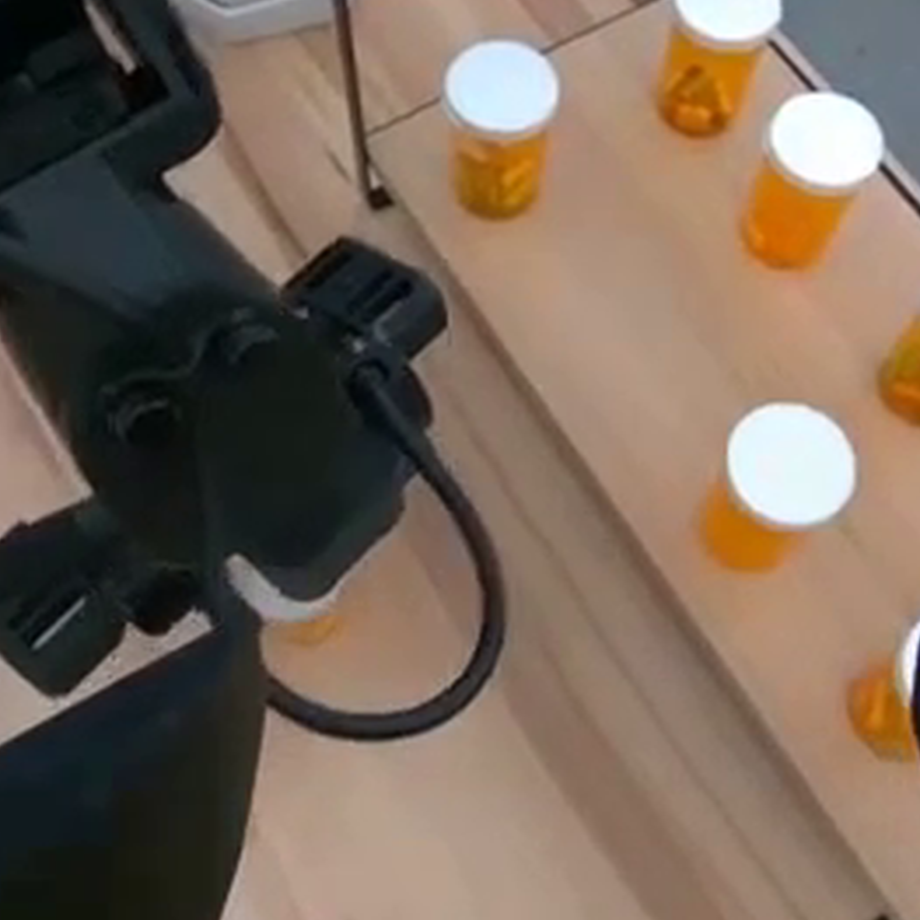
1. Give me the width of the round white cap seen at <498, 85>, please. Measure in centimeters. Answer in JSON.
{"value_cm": 4.4}
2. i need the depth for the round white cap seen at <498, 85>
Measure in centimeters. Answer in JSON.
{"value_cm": 45.2}
